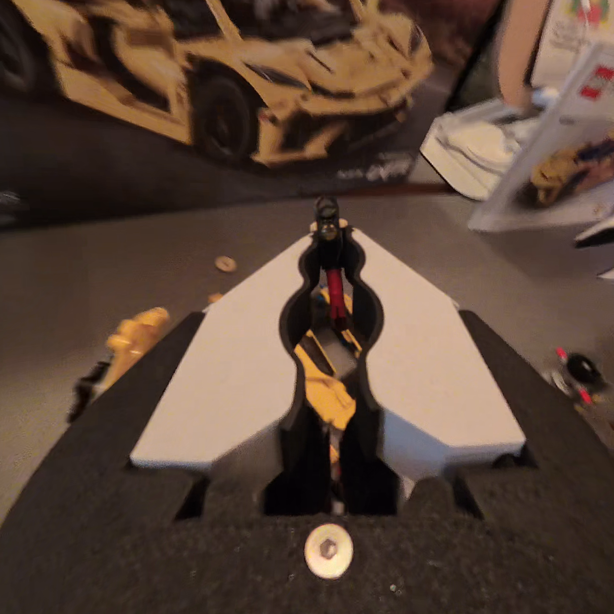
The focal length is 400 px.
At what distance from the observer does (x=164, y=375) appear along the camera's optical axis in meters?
0.083

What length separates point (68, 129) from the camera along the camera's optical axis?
0.742 ft

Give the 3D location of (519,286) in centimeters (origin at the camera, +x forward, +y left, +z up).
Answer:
(37.4, -21.1, 2.2)

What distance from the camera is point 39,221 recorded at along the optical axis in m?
0.265

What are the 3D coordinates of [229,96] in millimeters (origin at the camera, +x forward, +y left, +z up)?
(251, 48, 137)

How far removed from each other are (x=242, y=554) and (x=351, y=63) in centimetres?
30.5

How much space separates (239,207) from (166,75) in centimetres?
12.2

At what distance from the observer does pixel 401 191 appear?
417 millimetres

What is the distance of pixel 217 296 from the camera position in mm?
271

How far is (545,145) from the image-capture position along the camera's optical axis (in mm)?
336

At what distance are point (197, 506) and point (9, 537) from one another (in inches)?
0.95

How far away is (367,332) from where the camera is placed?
108mm

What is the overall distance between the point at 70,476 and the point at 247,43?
0.807 feet

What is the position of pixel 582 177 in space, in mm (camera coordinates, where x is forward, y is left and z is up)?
(410, -310, 146)

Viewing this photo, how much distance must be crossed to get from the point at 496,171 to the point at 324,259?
1.539 ft

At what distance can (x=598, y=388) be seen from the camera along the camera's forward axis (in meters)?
0.254

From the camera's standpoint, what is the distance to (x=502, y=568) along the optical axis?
4.9cm
